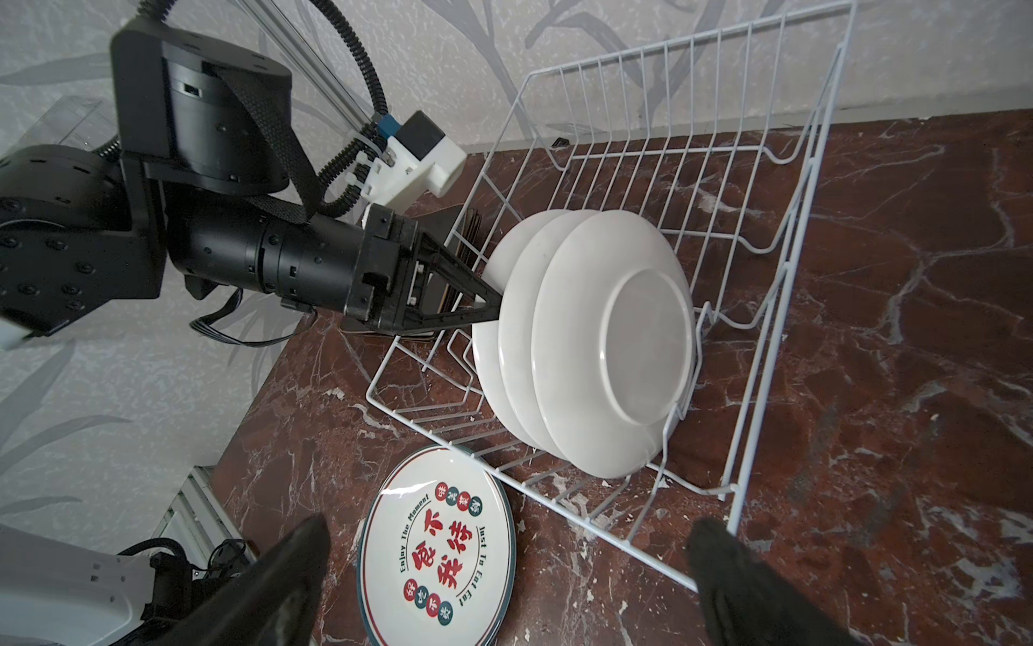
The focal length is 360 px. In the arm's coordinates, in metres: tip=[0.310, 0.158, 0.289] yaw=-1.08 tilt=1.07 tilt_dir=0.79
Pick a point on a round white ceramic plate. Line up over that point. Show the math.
Round white ceramic plate: pixel (436, 573)
Where the gripper would land: (654, 547)
Error right in the picture: about -0.222 m
Error up in the picture: about -0.019 m
Picture right, in the arm's axes = (cos(yaw), sin(yaw)) = (cos(-1.08), sin(-1.08)) = (0.471, -0.882)
Picture up, in the arm's axes = (-sin(yaw), cos(yaw)) = (0.882, 0.471)
Move = error right * picture right + error up * picture up = -0.222 * (0.471, -0.882) + (-0.019) * (0.882, 0.471) = (-0.121, 0.187) m
Target = tip + move = (0.310, 0.158) + (-0.121, 0.187) = (0.189, 0.345) m
Length of the move = sqrt((-0.121)^2 + 0.187^2) = 0.223 m
Lined up to begin with (within 0.02 m)? 0.223 >= 0.02, so no
